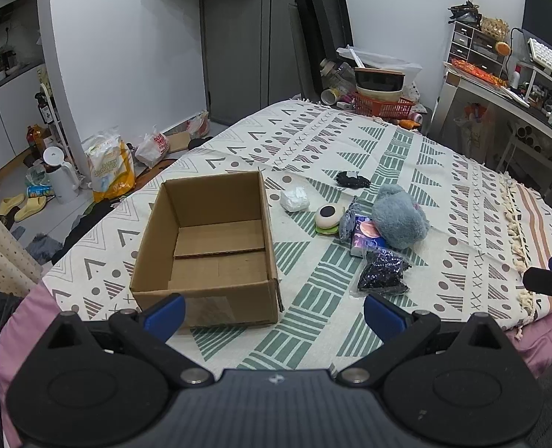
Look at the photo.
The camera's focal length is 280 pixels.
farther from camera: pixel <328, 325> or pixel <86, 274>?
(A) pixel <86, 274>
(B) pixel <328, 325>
A
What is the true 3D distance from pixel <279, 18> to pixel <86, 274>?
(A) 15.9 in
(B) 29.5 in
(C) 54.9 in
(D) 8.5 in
C
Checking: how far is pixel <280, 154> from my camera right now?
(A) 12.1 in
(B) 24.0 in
B
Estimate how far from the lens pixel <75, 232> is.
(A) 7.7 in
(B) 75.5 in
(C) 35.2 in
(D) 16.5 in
C
